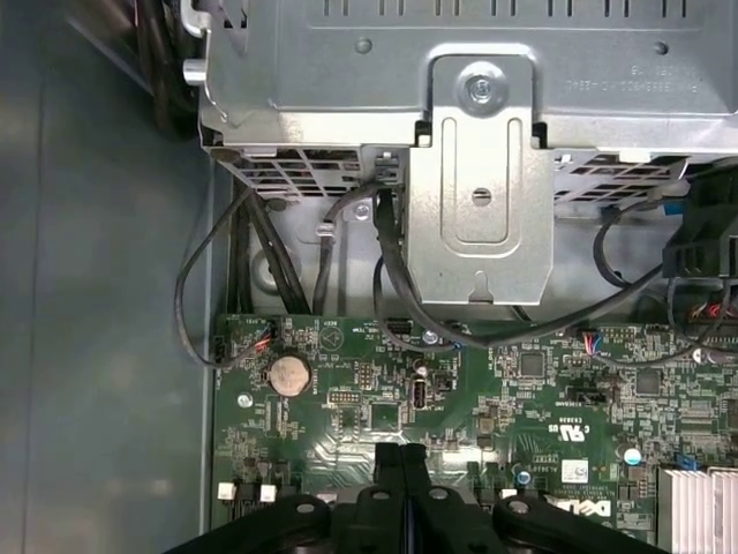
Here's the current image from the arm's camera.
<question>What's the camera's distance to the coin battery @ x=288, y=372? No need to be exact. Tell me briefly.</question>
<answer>About 0.23m from the camera.</answer>
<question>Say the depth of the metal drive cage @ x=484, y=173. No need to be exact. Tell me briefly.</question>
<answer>Maybe 0.15m.</answer>
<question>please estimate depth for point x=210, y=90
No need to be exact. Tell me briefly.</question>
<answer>Its depth is about 0.10m.</answer>
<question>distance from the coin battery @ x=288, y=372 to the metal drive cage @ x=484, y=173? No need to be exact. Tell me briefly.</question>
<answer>Best guess: 0.14m.</answer>
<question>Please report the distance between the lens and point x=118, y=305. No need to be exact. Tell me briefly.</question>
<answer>It's 0.15m away.</answer>
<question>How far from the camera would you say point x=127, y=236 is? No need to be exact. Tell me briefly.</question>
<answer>It's about 0.16m away.</answer>
